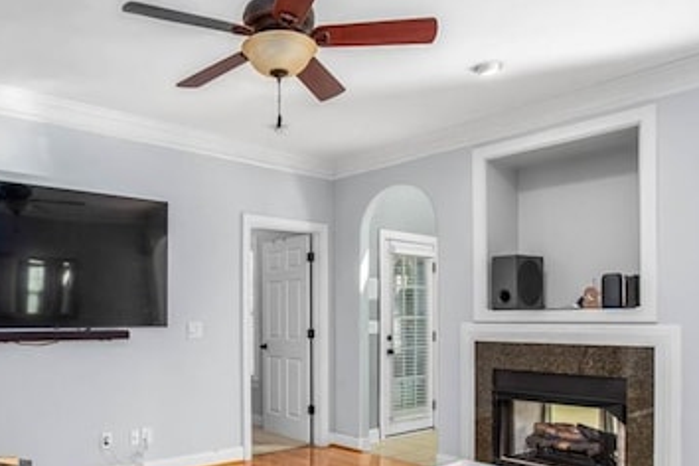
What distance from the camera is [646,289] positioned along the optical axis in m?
3.81

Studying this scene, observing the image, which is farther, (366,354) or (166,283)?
(366,354)

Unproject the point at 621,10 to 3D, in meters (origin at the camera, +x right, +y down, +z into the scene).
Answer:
(1.29, -1.05, 3.17)

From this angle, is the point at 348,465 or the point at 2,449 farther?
the point at 348,465

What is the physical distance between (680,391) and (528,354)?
3.11 feet

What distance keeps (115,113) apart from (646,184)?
3.59m

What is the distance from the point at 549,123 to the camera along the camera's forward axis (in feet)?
14.4

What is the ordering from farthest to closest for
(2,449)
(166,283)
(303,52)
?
(166,283) > (2,449) > (303,52)

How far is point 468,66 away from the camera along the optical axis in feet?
12.3

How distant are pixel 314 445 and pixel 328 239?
1.99 meters

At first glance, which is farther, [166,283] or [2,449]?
[166,283]

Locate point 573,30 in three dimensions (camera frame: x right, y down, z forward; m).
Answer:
(1.14, -1.02, 3.37)

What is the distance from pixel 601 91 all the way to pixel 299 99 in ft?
6.43

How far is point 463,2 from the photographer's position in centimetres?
303

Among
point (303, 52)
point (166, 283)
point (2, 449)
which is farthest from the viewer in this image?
point (166, 283)

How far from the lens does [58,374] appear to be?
12.5ft

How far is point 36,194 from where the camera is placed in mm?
3686

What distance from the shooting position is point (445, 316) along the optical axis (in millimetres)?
4832

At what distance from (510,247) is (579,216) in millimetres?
552

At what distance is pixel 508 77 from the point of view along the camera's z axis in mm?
3977

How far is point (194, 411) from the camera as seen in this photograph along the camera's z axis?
4527mm

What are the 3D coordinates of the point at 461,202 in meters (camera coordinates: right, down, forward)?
(0.86, -0.22, 4.85)

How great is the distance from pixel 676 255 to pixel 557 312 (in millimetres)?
779
